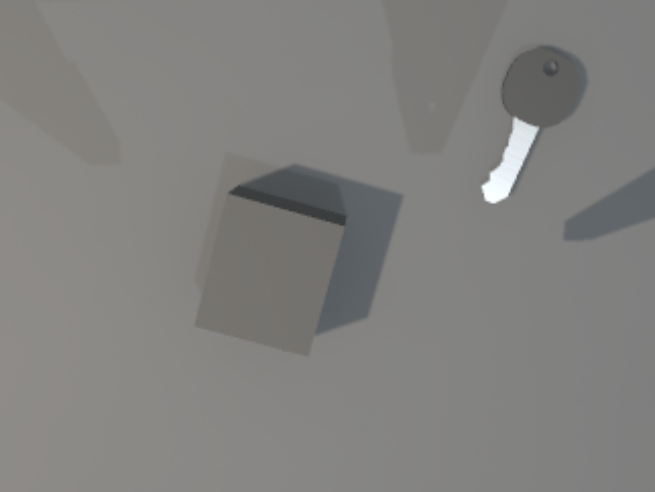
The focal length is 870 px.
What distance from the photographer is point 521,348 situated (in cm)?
23.4

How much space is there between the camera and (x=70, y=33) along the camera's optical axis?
0.226 metres

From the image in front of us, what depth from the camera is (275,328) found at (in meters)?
0.217

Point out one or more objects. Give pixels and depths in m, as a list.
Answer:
- block (269, 269): 0.214 m
- key (529, 110): 0.220 m

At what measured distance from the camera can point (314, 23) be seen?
22.2 cm

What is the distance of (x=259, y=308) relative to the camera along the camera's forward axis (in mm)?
216

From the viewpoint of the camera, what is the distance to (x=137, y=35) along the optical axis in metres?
0.225

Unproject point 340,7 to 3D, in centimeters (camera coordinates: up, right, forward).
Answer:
(6.0, 0.4, 22.1)

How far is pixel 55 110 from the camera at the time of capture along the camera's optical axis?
22.9 cm

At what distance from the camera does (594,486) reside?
0.788 feet
